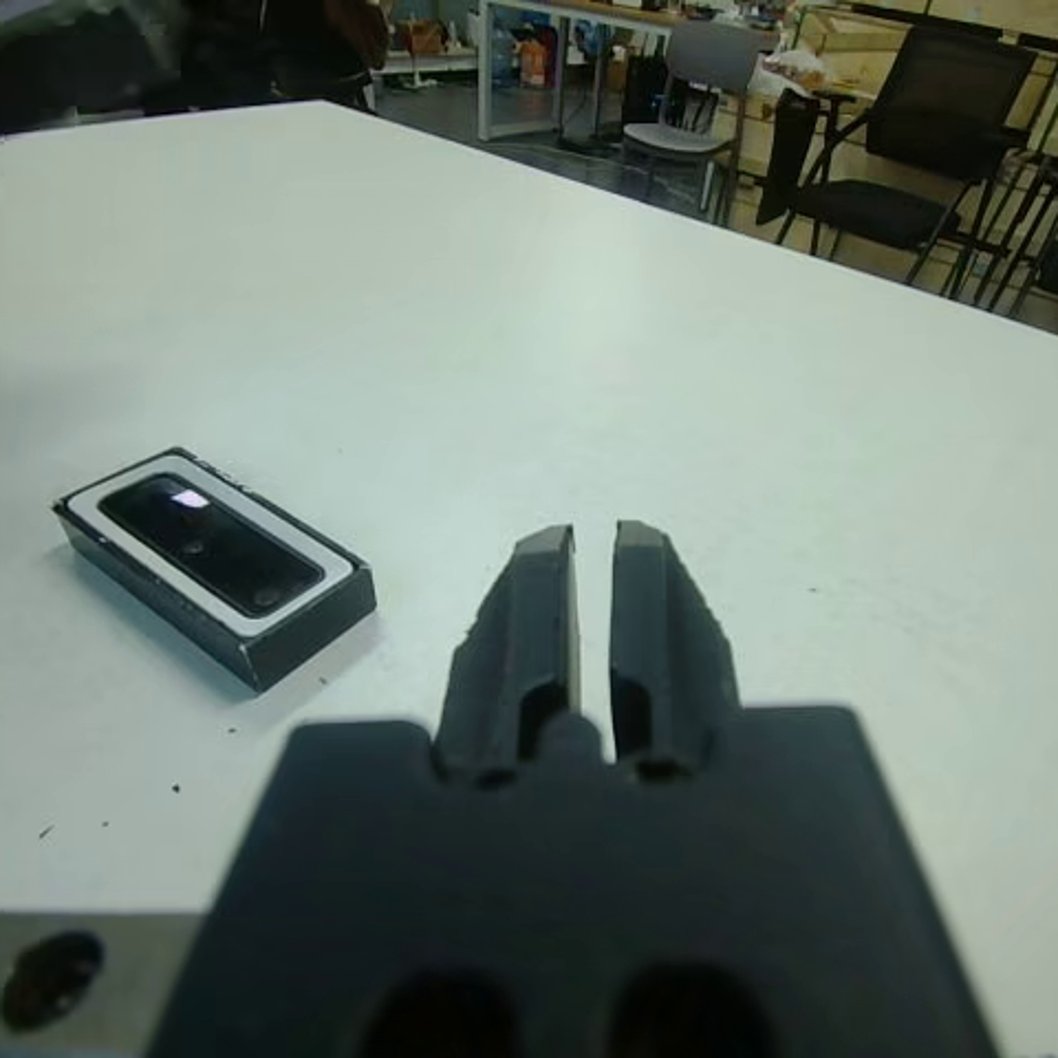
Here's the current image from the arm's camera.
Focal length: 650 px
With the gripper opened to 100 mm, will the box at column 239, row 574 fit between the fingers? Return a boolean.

true

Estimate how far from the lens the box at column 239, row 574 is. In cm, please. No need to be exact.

21 cm

